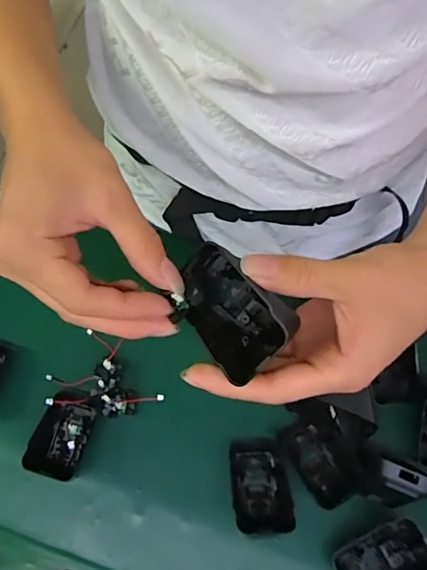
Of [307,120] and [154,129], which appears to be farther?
[154,129]

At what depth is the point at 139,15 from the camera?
9.57 inches

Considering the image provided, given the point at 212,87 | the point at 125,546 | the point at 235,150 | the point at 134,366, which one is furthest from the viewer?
the point at 134,366

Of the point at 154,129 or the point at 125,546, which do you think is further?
the point at 125,546

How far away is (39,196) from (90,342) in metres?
0.247

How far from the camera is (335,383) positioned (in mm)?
252

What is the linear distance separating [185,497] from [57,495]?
0.350ft

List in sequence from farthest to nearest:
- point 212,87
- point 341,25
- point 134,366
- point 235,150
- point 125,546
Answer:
point 134,366 > point 125,546 > point 235,150 > point 212,87 > point 341,25

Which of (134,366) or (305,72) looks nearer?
(305,72)

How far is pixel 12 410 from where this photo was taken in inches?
16.88

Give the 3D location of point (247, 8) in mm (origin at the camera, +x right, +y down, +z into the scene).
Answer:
(16, -132, 223)

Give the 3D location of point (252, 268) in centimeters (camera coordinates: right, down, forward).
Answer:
(1.8, -0.9, 24.4)

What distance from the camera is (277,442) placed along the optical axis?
0.425 metres

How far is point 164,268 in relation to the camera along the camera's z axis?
252mm

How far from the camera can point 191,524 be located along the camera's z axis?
406 mm

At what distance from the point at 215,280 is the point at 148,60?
13.5cm

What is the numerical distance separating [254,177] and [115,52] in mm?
124

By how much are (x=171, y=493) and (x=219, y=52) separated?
34.1 centimetres

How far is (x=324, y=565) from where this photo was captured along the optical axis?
0.403 metres

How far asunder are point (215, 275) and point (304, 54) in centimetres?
12.6

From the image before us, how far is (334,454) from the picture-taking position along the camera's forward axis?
426 mm

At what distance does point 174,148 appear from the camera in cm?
33.0

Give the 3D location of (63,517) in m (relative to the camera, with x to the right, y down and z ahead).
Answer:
(-0.124, 0.188, 0.403)
